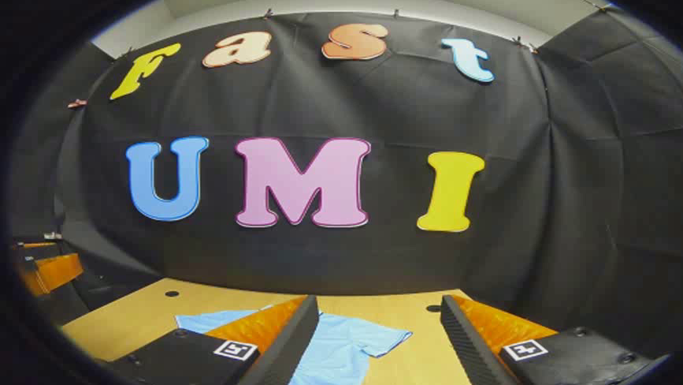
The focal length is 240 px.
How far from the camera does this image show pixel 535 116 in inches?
23.29

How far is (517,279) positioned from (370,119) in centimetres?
83.1

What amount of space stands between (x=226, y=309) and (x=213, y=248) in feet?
0.75

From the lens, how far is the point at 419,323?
1.744ft

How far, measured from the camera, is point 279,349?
7.5 cm

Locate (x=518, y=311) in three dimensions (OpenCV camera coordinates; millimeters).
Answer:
(688, 529, 622)

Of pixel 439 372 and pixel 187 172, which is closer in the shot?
pixel 439 372

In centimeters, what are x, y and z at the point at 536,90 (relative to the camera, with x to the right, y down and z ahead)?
(70.5, -48.0, 57.0)

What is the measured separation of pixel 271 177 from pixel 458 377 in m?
0.71

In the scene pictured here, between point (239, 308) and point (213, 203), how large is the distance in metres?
0.37

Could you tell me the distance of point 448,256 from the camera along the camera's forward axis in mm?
709

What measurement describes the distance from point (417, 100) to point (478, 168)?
0.993ft

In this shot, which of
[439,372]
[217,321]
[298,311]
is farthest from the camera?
[217,321]

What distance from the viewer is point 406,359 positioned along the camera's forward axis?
1.243 ft

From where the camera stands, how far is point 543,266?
0.58 m

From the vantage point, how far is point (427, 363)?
35.1 cm

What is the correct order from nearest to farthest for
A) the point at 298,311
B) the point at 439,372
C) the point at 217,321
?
the point at 298,311 → the point at 439,372 → the point at 217,321

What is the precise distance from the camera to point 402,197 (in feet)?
2.18

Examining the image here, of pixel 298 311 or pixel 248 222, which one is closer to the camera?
pixel 298 311

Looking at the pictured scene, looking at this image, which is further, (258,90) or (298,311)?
(258,90)

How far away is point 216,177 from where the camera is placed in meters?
0.64

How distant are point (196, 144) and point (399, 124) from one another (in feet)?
2.03

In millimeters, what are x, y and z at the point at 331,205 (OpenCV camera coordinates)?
(-29, 40, 659)
